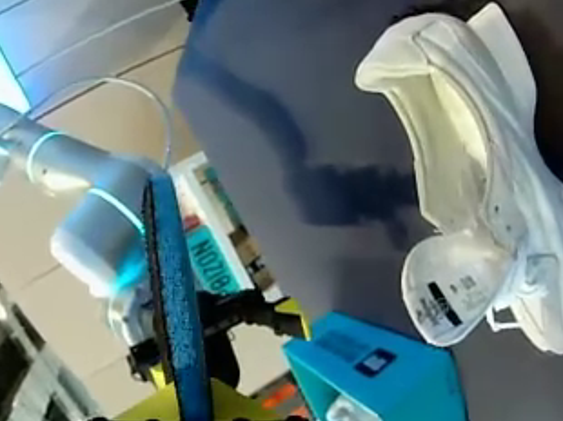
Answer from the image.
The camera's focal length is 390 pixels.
[request] Work out how far point (117,20) is from the camera's viewpoint. Report lengths in cm. Answer in JSON.
[reply] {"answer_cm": 200}
[request] Where along the depth axis is the insole seen at (171,282), counting from the camera in cm? Answer in JSON.
[reply] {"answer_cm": 9}
[request] If you stretched a string from the shoe seen at (485,207) straight to point (73,403), how long would it be in cm? Answer in JSON.
[reply] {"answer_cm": 835}
[request] From where the camera sits, does point (131,293) lie nearer than the shoe seen at (485,207)? Answer in JSON.
[reply] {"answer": false}
[request] Find the depth of point (189,138). Report lengths in cm. Answer in JSON.
[reply] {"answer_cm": 217}
